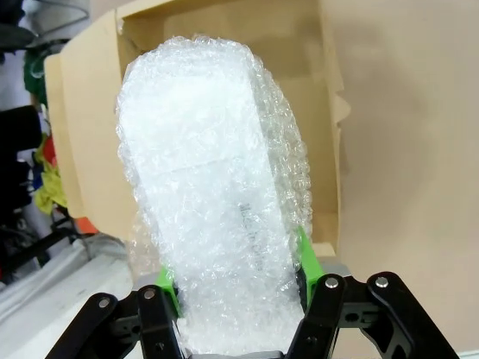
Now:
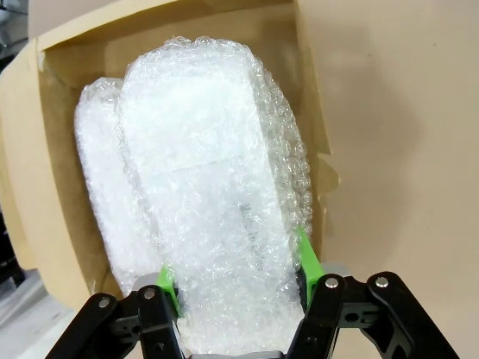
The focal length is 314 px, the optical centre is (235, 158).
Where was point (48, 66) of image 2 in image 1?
[125, 32]
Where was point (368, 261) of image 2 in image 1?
[380, 199]
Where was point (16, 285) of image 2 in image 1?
[42, 266]
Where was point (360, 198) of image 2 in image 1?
[371, 142]
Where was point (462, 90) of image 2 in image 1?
[450, 56]
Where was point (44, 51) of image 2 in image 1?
[123, 19]
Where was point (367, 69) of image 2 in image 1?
[373, 40]
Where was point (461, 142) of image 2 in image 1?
[452, 99]
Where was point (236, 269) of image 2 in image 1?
moved
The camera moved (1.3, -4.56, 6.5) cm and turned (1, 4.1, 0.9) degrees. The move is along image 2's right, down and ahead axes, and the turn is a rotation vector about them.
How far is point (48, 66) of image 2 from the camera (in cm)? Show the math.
Match in image 1: (125, 32)
Lens distortion: too large to triangulate
Estimated depth ≈ 19.9 cm
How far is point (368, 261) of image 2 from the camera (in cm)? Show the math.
Match in image 1: (380, 199)
Lens distortion: too large to triangulate
Estimated depth ≈ 25.1 cm
